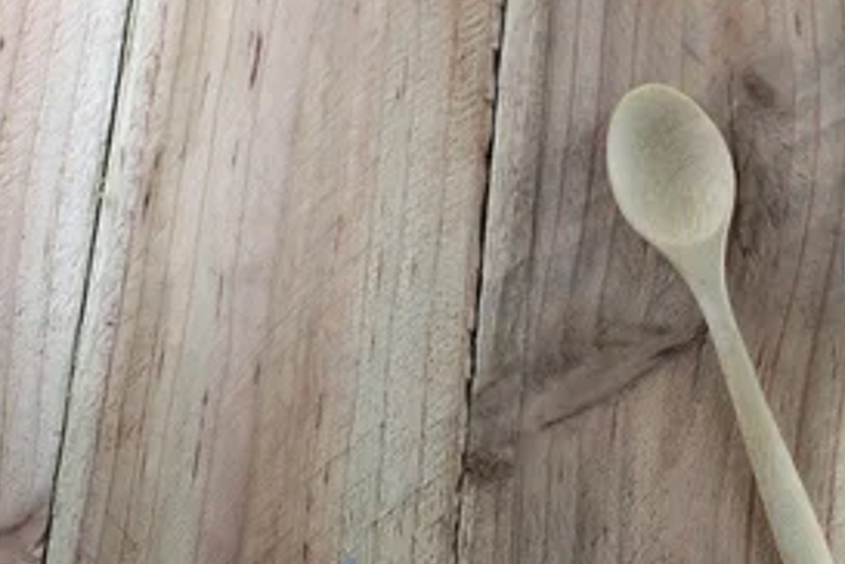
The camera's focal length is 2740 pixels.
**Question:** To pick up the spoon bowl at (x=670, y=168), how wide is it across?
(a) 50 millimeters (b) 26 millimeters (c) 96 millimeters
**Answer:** b

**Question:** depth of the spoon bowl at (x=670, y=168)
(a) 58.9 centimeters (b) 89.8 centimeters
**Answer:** a

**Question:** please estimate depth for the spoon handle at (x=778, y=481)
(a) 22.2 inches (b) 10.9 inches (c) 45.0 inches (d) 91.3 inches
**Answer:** a

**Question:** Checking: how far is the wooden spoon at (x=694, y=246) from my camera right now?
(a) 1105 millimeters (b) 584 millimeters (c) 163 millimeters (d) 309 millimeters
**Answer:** b

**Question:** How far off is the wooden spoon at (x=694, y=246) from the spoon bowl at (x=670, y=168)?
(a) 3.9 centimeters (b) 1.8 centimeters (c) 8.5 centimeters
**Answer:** b

